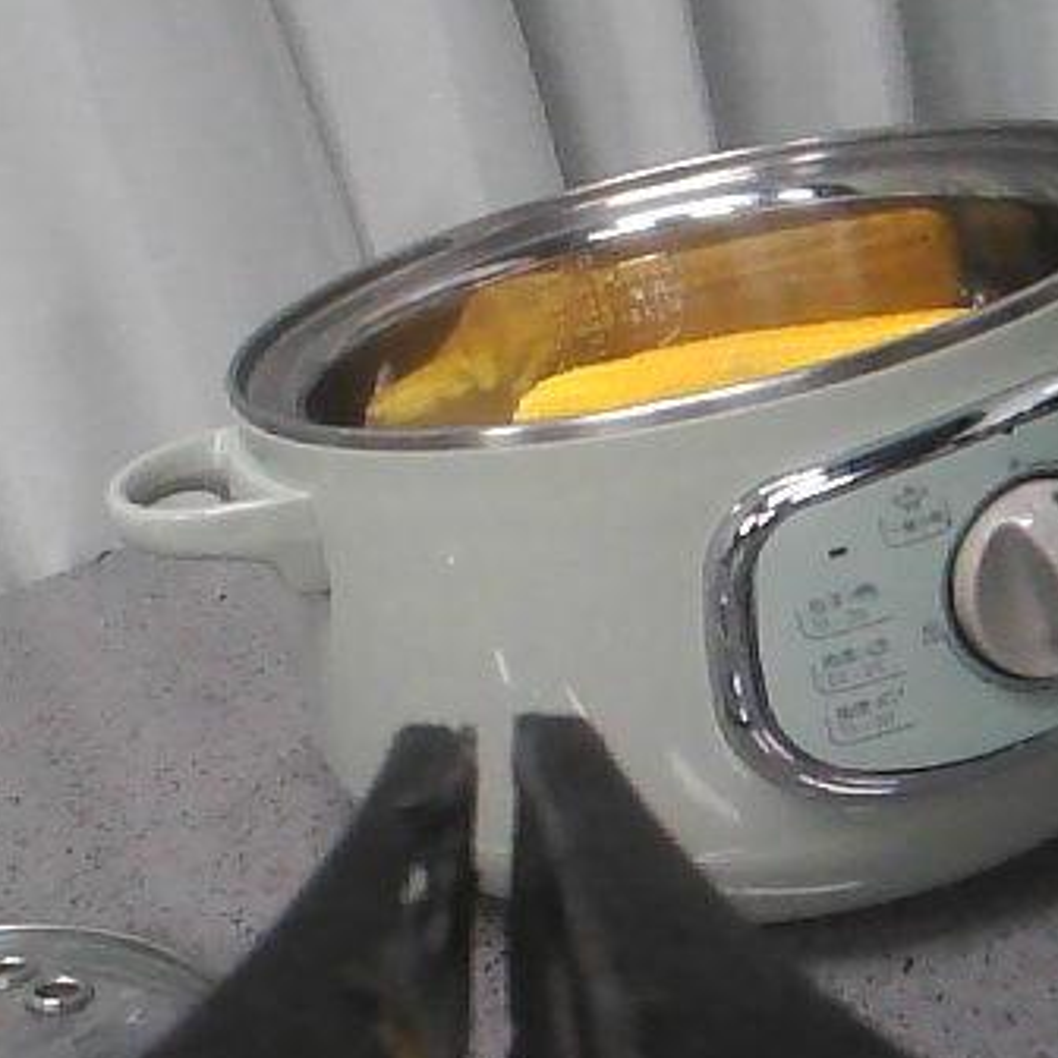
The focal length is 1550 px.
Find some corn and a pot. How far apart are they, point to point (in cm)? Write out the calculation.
Corn: pixel (587, 307), depth ≈ 50.4 cm
Pot: pixel (788, 464), depth ≈ 29.8 cm
Offset across the image ≈ 5.7 cm
Depth offset = 50.4 - 29.8 = 20.6 cm
Distance = √(offset across the image² + depth offset²) = √(5.7² + 20.6²) = 21.4 cm
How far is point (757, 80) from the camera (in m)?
0.83
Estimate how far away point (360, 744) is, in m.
0.37
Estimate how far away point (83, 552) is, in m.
0.70
